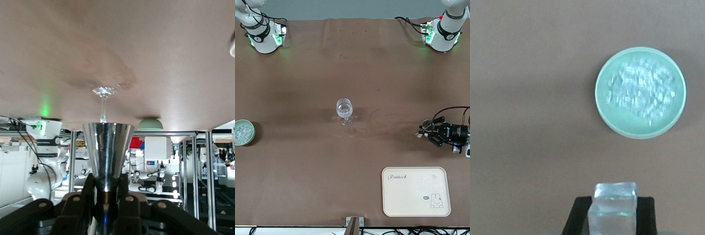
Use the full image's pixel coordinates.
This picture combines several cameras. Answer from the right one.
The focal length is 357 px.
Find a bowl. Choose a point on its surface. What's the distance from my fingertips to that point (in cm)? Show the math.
Where the fingertips would meet: pixel (614, 216), depth ~ 16.4 cm
Bowl: pixel (642, 91), depth ~ 55.6 cm
Ahead = object depth - fingertip depth = 55.6 - 16.4 = 39.2 cm
Right of the fingertips ~ 1.8 cm
Down from the fingertips ~ -5.3 cm
Total distance = sqrt(ahead**2 + right**2 + down**2) = sqrt(39.2**2 + 1.8**2 + (-5.3)**2) = 39.6 cm
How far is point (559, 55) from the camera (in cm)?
57.0
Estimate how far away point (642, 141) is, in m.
0.589
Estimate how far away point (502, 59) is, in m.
0.572
